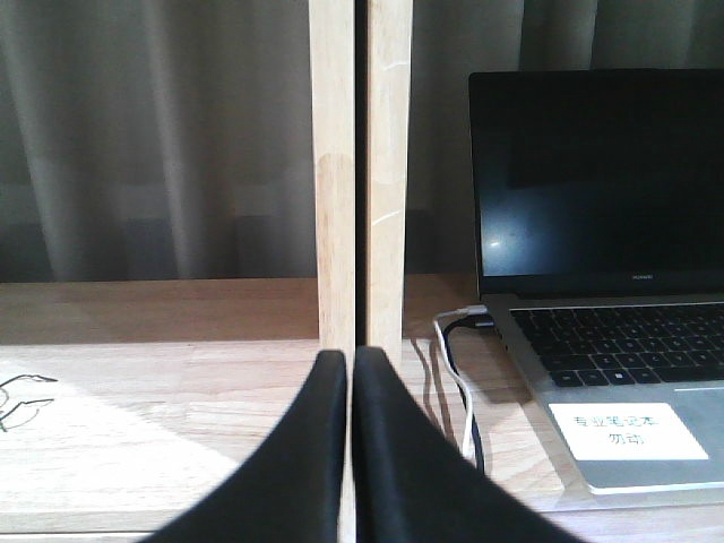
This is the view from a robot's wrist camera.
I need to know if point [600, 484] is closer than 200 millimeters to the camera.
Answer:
nope
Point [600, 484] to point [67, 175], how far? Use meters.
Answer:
about 0.590 meters
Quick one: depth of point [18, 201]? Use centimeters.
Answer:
about 63.2 centimeters
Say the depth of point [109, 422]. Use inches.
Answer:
about 15.0 inches
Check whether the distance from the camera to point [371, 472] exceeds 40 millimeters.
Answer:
yep
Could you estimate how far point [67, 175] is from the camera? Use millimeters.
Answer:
about 627 millimeters
